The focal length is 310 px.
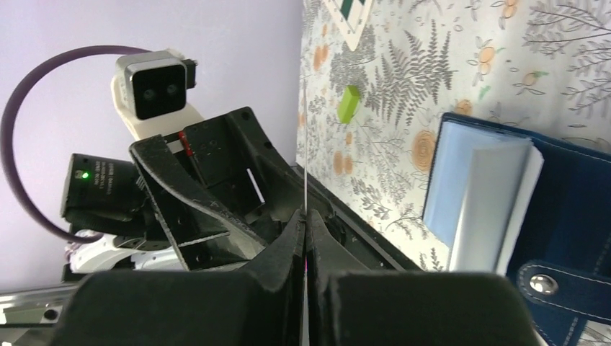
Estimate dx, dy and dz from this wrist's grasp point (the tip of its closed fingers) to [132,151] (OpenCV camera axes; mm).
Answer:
(-115, -35, 55)

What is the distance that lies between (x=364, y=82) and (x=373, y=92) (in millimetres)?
30

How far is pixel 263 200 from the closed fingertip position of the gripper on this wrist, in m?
0.128

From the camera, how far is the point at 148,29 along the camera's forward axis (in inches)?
26.44

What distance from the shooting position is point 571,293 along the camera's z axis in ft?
0.487

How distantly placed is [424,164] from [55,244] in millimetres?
871

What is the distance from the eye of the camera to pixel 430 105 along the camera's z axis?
288 millimetres

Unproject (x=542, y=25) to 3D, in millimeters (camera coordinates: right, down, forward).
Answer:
(143, -93, 189)

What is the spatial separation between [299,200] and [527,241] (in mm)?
152

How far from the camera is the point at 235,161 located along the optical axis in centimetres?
26.0

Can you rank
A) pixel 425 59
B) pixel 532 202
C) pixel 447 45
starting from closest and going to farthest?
pixel 532 202 < pixel 447 45 < pixel 425 59

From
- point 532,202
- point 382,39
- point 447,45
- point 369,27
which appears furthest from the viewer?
point 369,27

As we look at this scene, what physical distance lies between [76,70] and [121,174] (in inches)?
21.31

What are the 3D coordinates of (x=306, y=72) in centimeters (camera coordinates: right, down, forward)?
(-0.4, -21.8, 65.2)

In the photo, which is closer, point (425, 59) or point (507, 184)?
point (507, 184)

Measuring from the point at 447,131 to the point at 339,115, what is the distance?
8.85 inches

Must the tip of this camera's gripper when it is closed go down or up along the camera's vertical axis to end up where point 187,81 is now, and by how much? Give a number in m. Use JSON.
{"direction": "up", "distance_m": 0.094}

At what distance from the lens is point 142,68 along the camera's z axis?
0.212 meters

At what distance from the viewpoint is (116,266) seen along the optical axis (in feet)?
1.580

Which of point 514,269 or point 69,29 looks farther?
point 69,29

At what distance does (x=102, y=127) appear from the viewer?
69.3cm

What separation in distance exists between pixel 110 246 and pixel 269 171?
11.57 inches

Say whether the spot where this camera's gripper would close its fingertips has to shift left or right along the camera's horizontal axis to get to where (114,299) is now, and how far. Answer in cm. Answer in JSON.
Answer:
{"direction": "left", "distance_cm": 1.9}

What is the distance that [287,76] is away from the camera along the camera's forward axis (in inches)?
31.07

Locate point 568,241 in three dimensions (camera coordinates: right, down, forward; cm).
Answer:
(14.9, 3.7, 17.6)

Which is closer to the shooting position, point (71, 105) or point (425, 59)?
point (425, 59)

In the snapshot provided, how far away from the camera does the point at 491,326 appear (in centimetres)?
3.0
